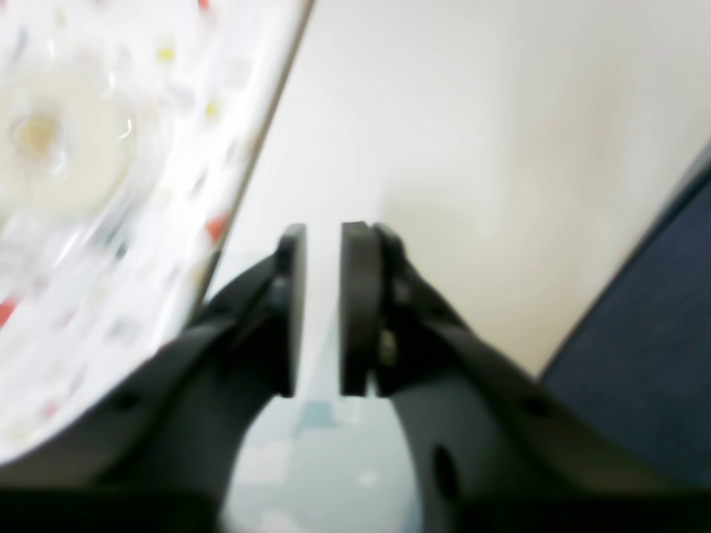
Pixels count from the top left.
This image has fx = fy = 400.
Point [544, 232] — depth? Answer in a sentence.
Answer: Along the camera's viewing axis, point [544, 232] is 19.1 centimeters out.
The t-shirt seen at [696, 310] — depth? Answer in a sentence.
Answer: Along the camera's viewing axis, the t-shirt seen at [696, 310] is 19.3 centimeters out.
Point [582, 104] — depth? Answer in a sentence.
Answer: Along the camera's viewing axis, point [582, 104] is 18.9 centimeters out.
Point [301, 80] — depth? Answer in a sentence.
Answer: Along the camera's viewing axis, point [301, 80] is 18.5 centimeters out.
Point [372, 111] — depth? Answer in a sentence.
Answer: Along the camera's viewing axis, point [372, 111] is 18.7 centimeters out.
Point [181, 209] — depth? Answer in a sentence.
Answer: Along the camera's viewing axis, point [181, 209] is 18.1 centimeters out.
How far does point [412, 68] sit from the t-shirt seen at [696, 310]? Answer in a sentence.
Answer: The t-shirt seen at [696, 310] and point [412, 68] are 17.5 centimeters apart.
